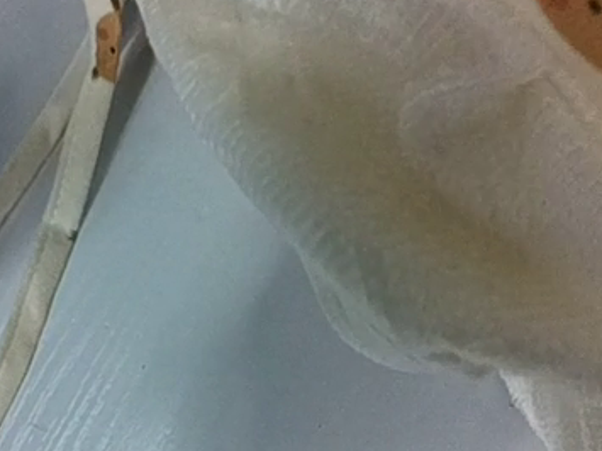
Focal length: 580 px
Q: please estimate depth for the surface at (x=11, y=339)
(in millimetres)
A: It's about 167 millimetres away.
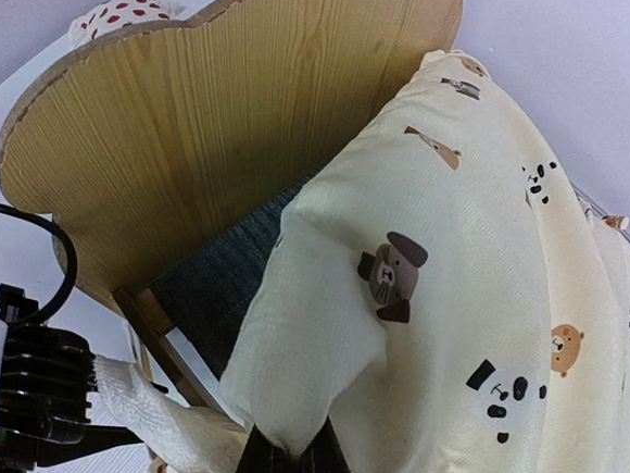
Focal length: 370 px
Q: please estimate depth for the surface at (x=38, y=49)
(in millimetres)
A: It's about 462 millimetres away.
